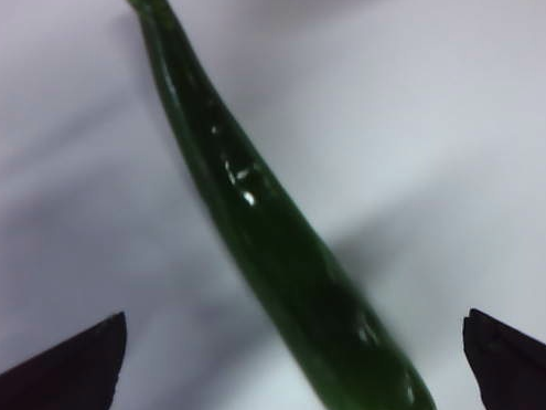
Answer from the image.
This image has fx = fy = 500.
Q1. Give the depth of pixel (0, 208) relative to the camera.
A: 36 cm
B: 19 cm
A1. B

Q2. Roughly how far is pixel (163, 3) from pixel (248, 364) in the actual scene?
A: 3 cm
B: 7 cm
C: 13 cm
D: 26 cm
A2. C

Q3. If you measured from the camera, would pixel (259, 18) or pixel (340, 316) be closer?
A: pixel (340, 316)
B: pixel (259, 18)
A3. A

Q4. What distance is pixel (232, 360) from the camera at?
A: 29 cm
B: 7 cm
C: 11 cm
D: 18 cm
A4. D

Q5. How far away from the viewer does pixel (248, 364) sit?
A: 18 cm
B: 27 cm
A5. A

